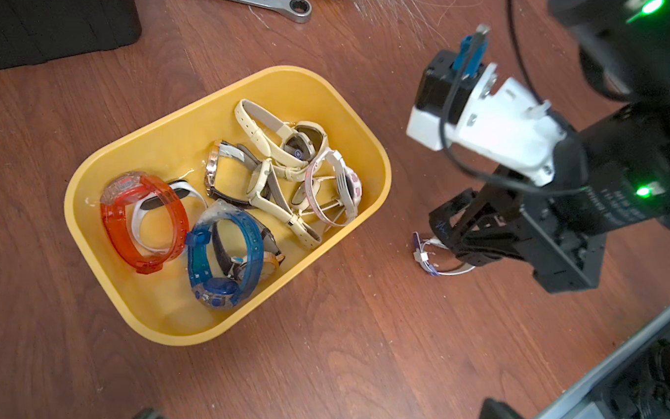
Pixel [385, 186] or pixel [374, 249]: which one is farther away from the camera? Pixel [374, 249], I'd say.
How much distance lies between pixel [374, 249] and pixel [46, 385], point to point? About 29 cm apart.
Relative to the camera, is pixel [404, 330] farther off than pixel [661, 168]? Yep.
